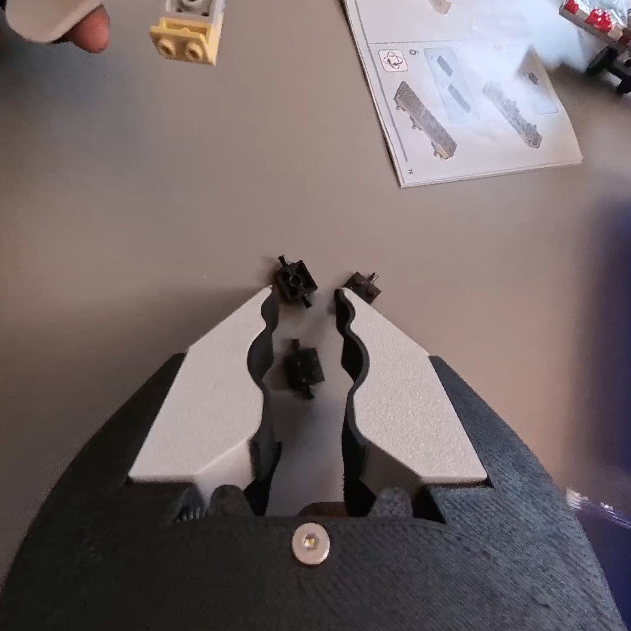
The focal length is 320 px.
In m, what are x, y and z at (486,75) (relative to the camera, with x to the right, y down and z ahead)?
(0.110, -0.154, 0.212)

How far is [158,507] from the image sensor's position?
57mm

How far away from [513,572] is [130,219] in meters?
0.177

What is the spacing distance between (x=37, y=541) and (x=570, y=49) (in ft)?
1.189

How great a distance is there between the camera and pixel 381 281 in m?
0.167

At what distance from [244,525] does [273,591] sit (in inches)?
0.40

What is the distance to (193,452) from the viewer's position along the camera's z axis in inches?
2.62

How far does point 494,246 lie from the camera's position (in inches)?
7.24

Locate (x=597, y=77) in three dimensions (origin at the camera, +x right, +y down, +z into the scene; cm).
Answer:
(19.5, -16.4, 22.9)

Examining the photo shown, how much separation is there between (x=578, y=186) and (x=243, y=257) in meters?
0.210

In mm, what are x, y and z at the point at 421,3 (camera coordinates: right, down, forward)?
(68, -201, 214)

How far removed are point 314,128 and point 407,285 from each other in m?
0.102

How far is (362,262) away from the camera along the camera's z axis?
16.8cm

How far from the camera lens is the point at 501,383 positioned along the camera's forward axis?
0.166 metres

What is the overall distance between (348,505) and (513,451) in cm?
9.2

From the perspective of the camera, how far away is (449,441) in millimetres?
71

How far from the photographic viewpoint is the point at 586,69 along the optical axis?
0.229m

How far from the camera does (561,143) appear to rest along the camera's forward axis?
0.687 ft
